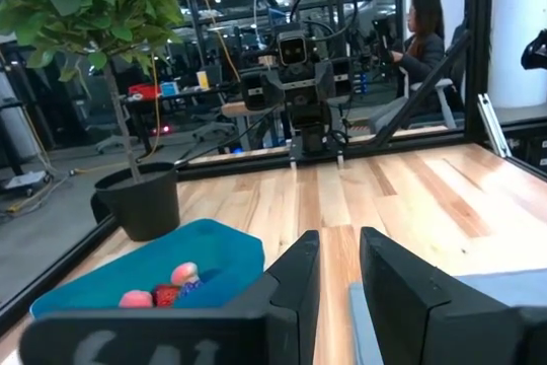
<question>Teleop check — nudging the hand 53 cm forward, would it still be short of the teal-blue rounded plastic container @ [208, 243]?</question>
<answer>Nope.</answer>
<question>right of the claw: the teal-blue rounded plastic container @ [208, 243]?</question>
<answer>Nope.</answer>
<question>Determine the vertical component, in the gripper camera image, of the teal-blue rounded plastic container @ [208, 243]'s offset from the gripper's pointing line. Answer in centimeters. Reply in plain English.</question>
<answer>Move 15.9 cm down.</answer>
